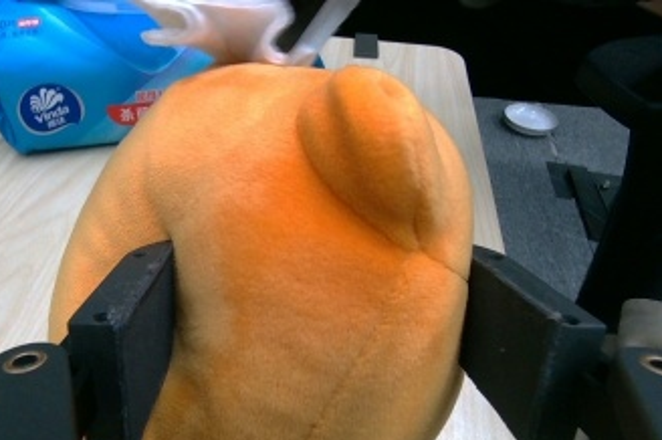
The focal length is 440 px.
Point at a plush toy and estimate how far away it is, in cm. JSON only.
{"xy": [285, 166], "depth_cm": 8.0}
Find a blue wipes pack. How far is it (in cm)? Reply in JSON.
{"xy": [71, 75], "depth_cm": 24.4}
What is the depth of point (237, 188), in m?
0.081
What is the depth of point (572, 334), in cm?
6.4
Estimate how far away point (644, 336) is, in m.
0.282
